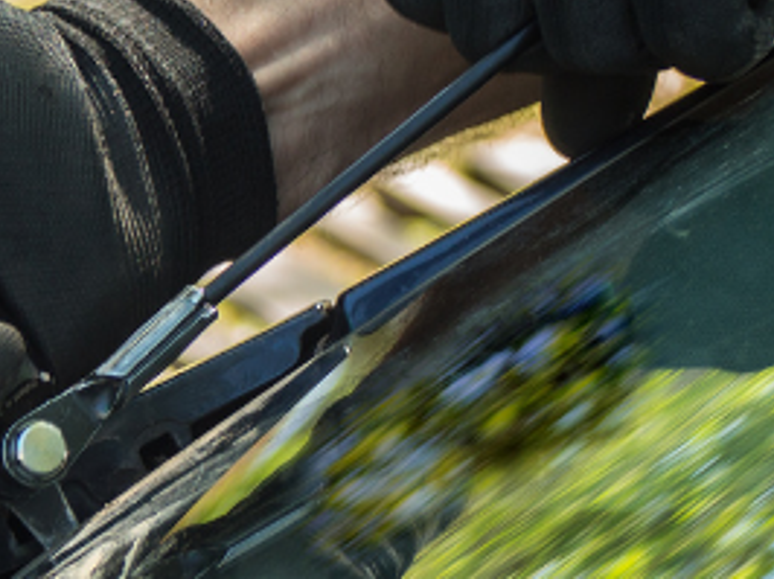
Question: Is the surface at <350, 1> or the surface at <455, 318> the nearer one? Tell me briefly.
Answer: The closer one is the surface at <455, 318>.

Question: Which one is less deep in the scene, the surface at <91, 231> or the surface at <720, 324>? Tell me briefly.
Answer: The closer one is the surface at <720, 324>.

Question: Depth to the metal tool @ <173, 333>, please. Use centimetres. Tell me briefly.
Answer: About 81.9 cm from the camera.

